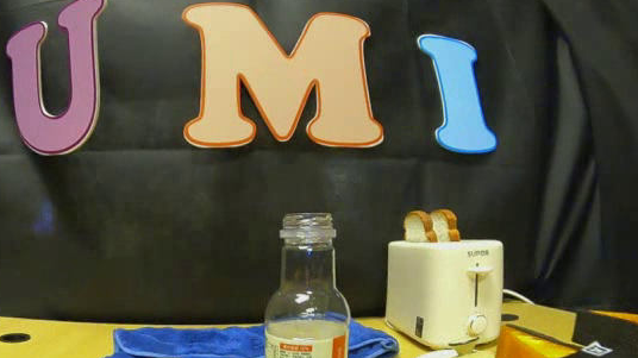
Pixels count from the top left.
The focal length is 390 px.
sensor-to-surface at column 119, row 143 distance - 0.56 m
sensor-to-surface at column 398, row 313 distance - 0.55 m
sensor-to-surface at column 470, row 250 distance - 0.45 m
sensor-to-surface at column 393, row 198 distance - 0.68 m
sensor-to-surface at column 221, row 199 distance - 0.59 m
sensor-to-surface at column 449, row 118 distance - 0.71 m
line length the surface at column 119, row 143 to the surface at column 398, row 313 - 0.54 m
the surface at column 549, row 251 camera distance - 0.67 m
